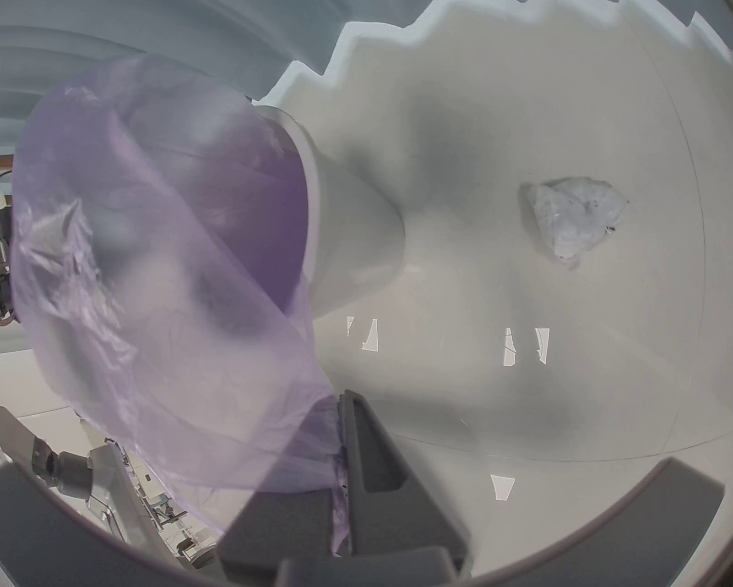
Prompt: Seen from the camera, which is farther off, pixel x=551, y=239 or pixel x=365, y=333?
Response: Seen from the camera, of pixel x=551, y=239 and pixel x=365, y=333 the further one is pixel x=365, y=333.

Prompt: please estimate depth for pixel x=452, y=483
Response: Seen from the camera, pixel x=452, y=483 lies at a depth of 35.3 centimeters.

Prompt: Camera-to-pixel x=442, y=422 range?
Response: In this image, the depth of pixel x=442, y=422 is roughly 35.6 centimeters.

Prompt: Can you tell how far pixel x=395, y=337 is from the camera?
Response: The distance between the lens and pixel x=395, y=337 is 38.3 centimeters.

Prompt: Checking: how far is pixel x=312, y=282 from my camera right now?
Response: Relative to the camera, pixel x=312, y=282 sits at a depth of 14.5 centimeters.

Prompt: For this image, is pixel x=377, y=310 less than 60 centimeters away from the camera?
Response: Yes

